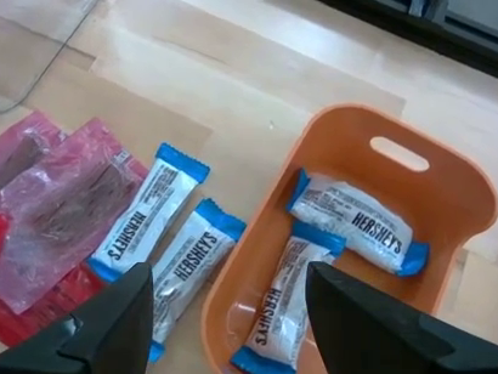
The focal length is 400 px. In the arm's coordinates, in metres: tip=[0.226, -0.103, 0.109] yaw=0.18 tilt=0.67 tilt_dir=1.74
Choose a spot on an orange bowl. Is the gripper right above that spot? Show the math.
Orange bowl: at (458, 241)
Going straight down, the gripper lands at: (223, 309)
Error right in the picture: about 0.125 m
Error up in the picture: about 0.036 m
Picture right, in the arm's axes = (cos(yaw), sin(yaw)) = (cos(0.18), sin(0.18)) = (0.984, 0.179)
Picture up, in the arm's axes = (-sin(yaw), cos(yaw)) = (-0.179, 0.984)
Move = error right * picture right + error up * picture up = 0.125 * (0.984, 0.179) + 0.036 * (-0.179, 0.984) = (0.117, 0.058) m
Target = tip + move = (0.226, -0.103) + (0.117, 0.058) = (0.343, -0.045) m
Length of the move = sqrt(0.117^2 + 0.058^2) = 0.131 m
Lined up (within 0.02 m)? 0.131 >= 0.02, so no
